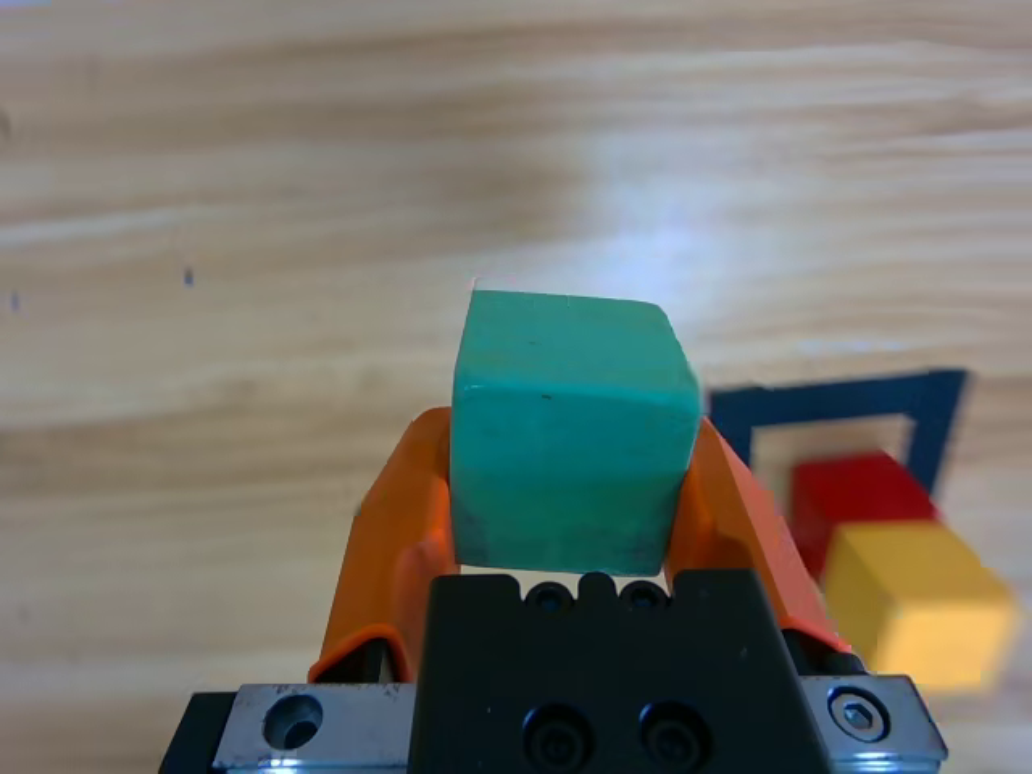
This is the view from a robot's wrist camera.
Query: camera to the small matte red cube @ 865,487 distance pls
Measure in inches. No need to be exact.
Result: Depth: 10 in.
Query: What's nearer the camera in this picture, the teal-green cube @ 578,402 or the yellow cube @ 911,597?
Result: It's the teal-green cube.
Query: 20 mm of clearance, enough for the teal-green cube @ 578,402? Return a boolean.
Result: false
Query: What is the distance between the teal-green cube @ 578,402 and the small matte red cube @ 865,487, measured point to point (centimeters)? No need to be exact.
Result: Around 19 cm.
